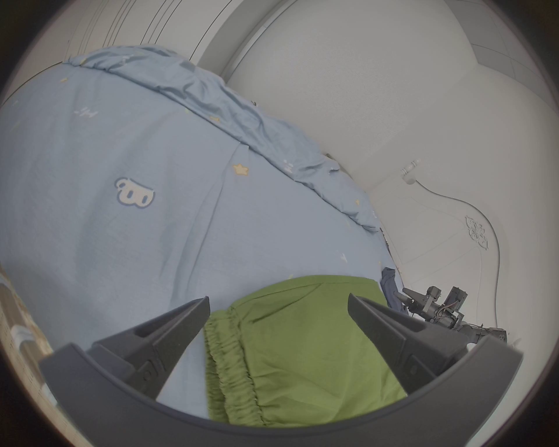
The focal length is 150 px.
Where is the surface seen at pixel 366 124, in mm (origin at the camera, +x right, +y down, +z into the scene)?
(838, -959, 1167)

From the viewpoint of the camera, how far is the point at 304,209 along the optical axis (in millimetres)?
356

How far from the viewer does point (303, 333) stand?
0.512 ft

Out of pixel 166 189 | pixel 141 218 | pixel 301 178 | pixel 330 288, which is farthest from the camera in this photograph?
pixel 301 178

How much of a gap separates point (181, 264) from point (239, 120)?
0.38 m

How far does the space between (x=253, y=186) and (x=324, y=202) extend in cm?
29.8

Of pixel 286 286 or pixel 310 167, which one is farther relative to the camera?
pixel 310 167

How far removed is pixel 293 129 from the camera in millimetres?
542

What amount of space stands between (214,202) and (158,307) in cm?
14.2

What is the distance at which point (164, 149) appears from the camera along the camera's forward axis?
0.18 metres

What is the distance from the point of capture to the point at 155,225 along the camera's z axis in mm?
127

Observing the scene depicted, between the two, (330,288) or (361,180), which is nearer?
(330,288)

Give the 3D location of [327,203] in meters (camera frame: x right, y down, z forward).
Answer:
(0.163, -0.070, 0.501)

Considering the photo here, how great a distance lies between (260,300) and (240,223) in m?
0.11

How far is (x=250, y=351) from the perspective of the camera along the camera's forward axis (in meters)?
0.11

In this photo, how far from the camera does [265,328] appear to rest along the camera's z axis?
0.13 meters

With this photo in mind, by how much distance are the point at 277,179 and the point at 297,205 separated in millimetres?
79

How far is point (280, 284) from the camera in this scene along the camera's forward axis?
0.17 metres

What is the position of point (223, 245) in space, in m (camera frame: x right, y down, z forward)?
(-0.066, 0.024, 0.171)

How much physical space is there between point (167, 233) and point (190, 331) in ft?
0.36

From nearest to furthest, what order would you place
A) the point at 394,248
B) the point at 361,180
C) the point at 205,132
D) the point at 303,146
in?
the point at 205,132
the point at 303,146
the point at 394,248
the point at 361,180

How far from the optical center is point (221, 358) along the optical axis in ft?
0.29

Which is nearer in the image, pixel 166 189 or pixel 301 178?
pixel 166 189
